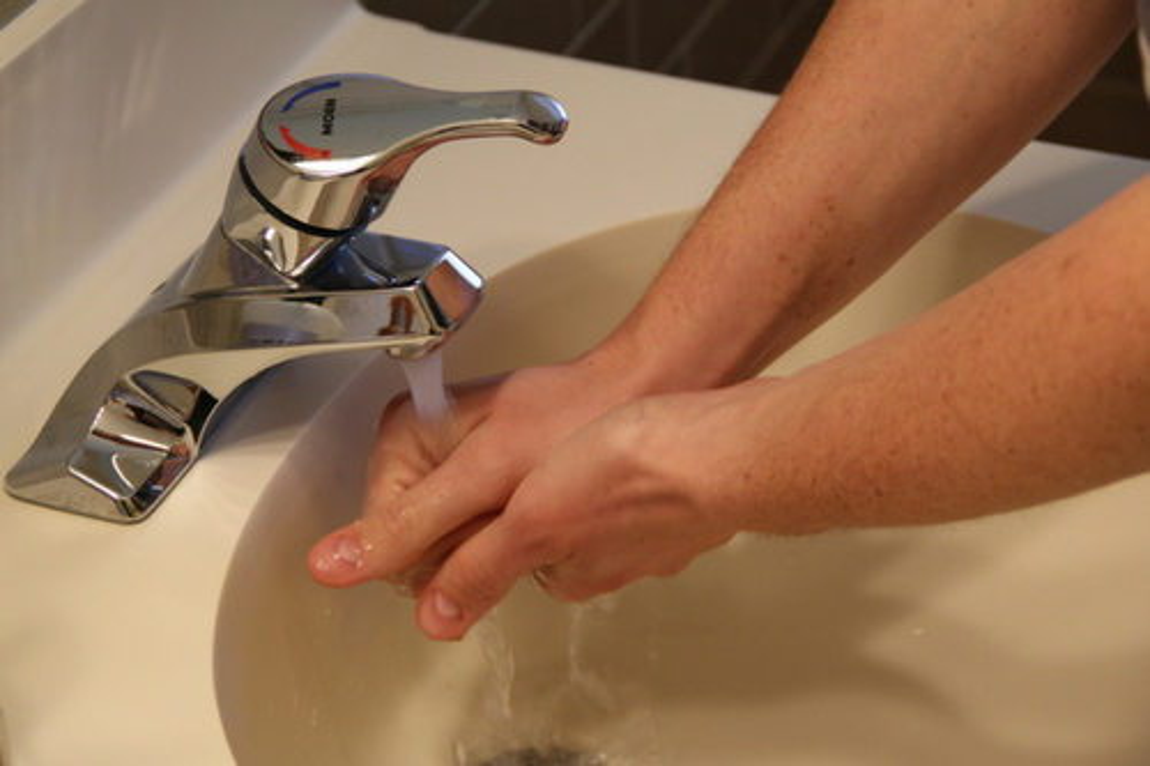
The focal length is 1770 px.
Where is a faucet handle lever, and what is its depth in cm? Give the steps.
Location: (369, 143)
Endpoints: (242, 173), (557, 102)
Span in the image = sqrt((557 - 242)**2 + (173 - 102)**2) = 323 px
Physical span ~ 11.5 cm
Depth = focal length * physical span / span in the image = 1770 * 11.5 / 323 = 63.0 cm
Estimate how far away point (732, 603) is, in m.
0.862
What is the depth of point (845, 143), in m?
0.760
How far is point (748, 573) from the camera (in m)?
0.866
